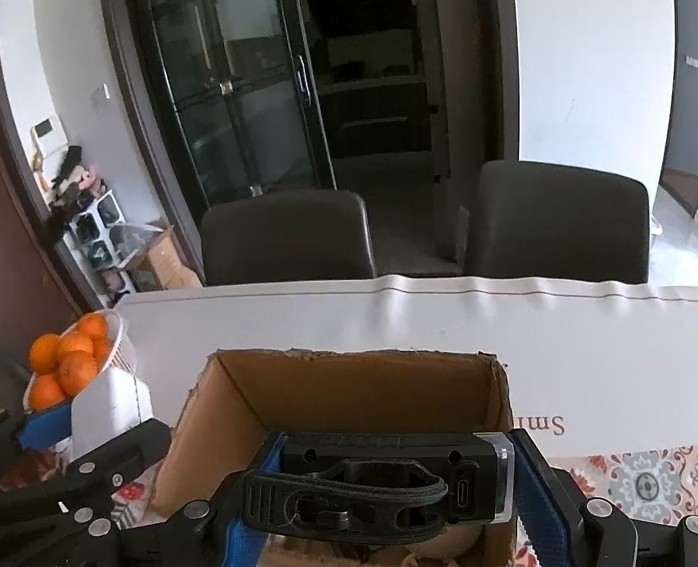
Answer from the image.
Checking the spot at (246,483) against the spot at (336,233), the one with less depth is the spot at (246,483).
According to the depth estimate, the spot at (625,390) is 31.8 centimetres from the camera.
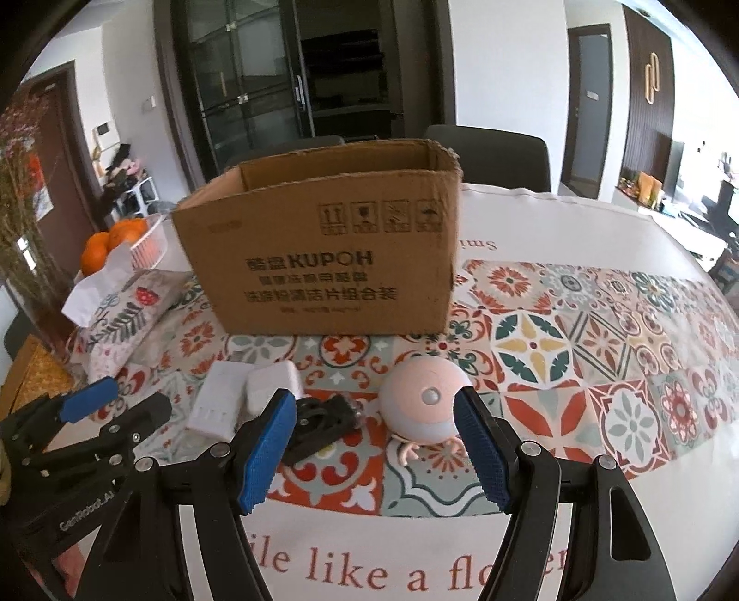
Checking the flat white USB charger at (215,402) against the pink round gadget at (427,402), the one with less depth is the pink round gadget.
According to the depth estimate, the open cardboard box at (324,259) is 20.3 centimetres from the camera.
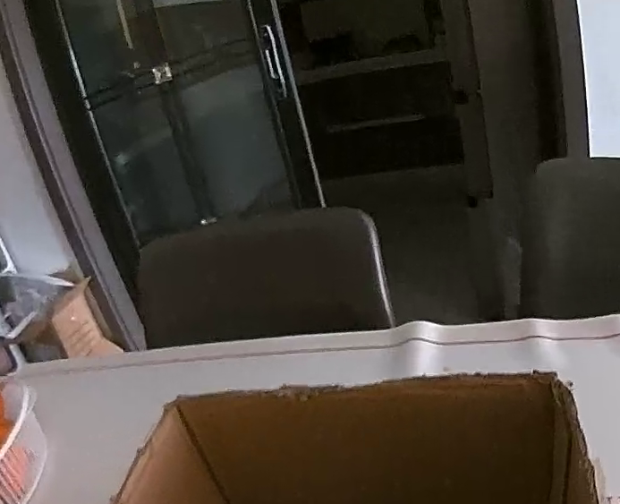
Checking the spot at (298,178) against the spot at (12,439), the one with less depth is the spot at (12,439).
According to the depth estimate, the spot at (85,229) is 172.4 centimetres from the camera.
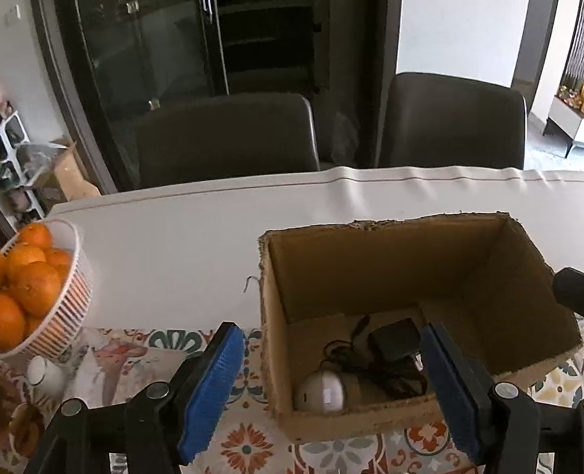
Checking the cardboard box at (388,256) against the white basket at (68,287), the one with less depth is the cardboard box.
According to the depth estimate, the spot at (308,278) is 29.6 centimetres from the camera.
